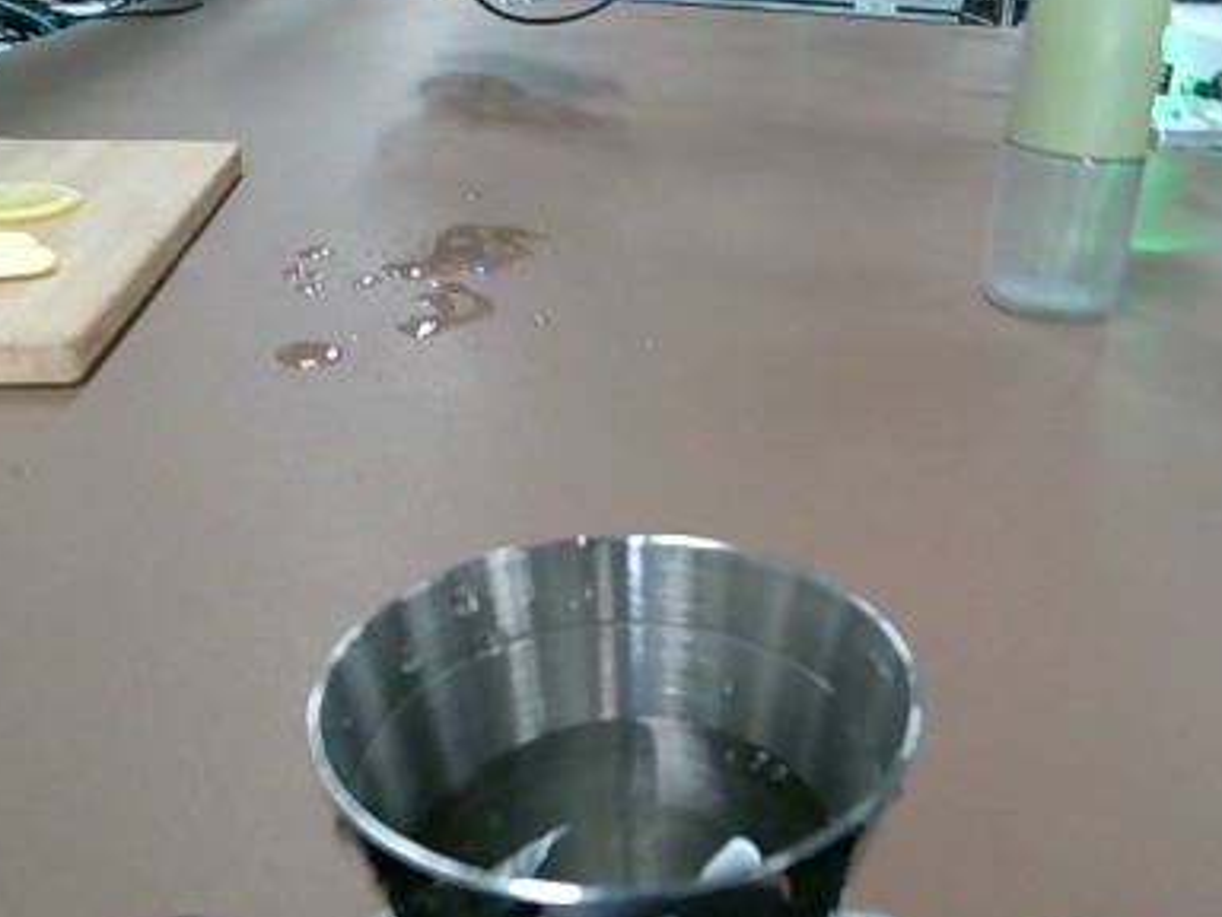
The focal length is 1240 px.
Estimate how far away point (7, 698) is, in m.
0.31
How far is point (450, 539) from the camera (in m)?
0.39
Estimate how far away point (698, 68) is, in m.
1.26
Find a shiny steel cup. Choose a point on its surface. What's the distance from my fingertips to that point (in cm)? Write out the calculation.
Where the fingertips would meet: pixel (646, 861), depth ~ 16.4 cm
Shiny steel cup: pixel (609, 756), depth ~ 11.9 cm
Forward = object depth - fingertip depth = 11.9 - 16.4 = -4.5 cm
Right of the fingertips ~ -0.1 cm
Down from the fingertips ~ -2.7 cm
Straight-line distance = sqrt(forward**2 + right**2 + down**2) = sqrt((-4.5)**2 + (-0.1)**2 + (-2.7)**2) = 5.2 cm
